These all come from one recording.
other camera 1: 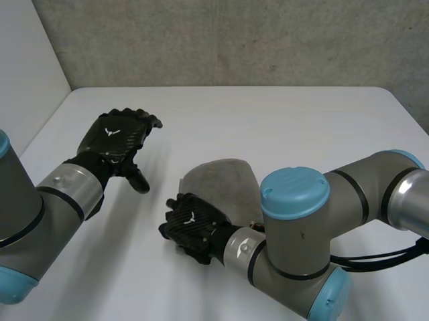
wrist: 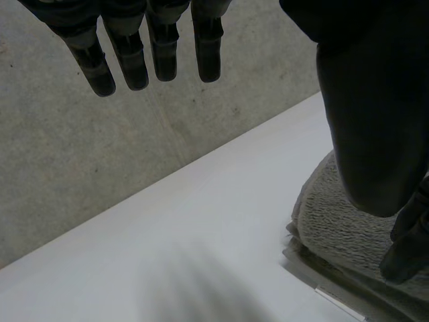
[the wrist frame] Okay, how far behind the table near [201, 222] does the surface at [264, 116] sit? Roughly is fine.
37cm.
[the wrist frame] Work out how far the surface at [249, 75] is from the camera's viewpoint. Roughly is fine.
79cm.
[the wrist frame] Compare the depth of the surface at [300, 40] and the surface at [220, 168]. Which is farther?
The surface at [300, 40].
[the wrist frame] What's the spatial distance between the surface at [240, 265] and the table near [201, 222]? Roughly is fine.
13cm.
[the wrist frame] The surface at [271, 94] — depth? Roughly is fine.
83cm.
